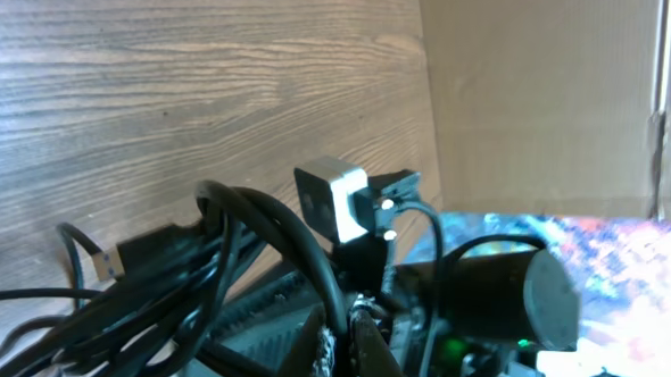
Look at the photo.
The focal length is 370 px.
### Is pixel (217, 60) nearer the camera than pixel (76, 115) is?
No.

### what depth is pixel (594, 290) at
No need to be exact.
86 centimeters.

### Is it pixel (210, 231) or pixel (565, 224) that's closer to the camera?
Pixel (210, 231).

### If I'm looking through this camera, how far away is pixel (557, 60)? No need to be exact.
74 centimeters.

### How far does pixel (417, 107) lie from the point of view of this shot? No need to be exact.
82 centimeters.

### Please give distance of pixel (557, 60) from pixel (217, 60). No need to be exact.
69 centimeters.

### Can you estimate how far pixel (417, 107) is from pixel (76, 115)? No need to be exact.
67 centimeters.

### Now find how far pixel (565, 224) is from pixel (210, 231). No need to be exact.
91 centimeters.

